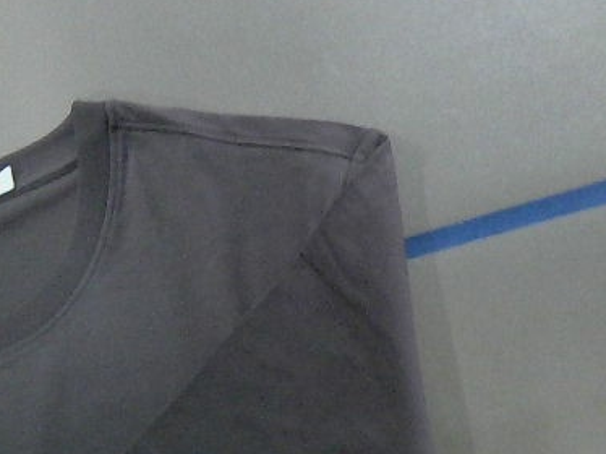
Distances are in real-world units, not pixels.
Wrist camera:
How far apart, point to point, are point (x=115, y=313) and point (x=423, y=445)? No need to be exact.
Approx. 0.16 m.
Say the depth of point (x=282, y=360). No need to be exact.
Approx. 0.34 m.
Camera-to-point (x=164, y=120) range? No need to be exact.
Approx. 0.37 m.
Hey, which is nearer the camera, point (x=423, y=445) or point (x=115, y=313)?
Point (x=423, y=445).
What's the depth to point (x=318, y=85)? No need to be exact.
Approx. 0.36 m.
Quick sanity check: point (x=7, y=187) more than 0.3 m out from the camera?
Yes.
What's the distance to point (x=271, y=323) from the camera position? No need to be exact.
Approx. 0.34 m.
